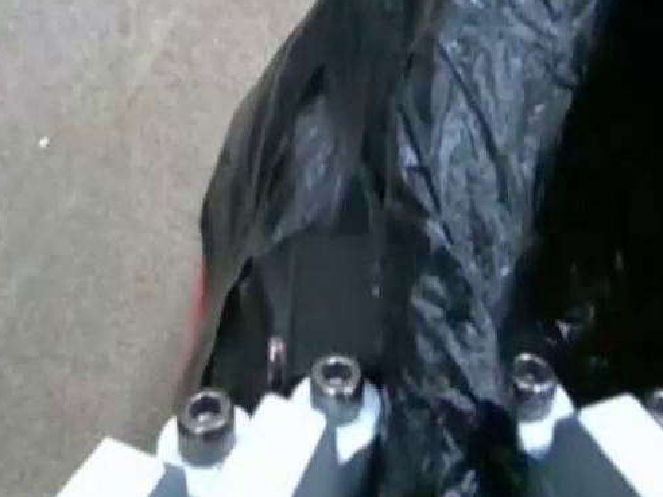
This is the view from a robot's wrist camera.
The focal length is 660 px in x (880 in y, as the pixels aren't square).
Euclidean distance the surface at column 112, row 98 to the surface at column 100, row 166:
0.049 meters
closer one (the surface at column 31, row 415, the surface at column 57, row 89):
the surface at column 31, row 415
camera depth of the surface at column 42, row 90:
0.504 meters
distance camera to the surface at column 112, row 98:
0.525 meters
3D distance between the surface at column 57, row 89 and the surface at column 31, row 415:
0.193 meters
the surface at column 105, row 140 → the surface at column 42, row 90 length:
0.056 meters
